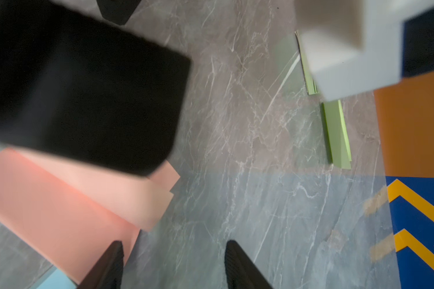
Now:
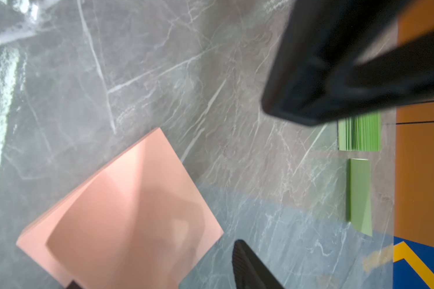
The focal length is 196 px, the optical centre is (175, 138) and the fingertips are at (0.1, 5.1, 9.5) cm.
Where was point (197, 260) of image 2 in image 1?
[164, 209]
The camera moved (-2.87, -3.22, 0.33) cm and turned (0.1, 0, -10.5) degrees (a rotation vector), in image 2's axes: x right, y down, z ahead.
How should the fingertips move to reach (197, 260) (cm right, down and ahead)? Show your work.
Match in image 1: (164, 209)
Lens distortion: small
With the camera's turn undone = (164, 209) rotated by (-0.1, 0, 10.5) degrees = (151, 206)
Parallax in y = 206 - 260 = -54 px
Pixels from centre = 206 - 138 = 68 px
Depth = (focal length * move down - pixels from centre * move ahead) / parallax = (196 * (-3.22) - 68 * 0.33) / (-54) = (-631.12 - 22.44) / (-54) = -653.56 / (-54) = 12.1 cm
Right of the camera ≈ 1.4 cm
Down from the camera ≈ 7.0 cm
From the fingertips = (right, down, depth) - fingertips = (1.4, 7.0, 12.1) - (0.1, 5.1, 9.5) = (1.3, 1.9, 2.6) cm
Between the fingers? no
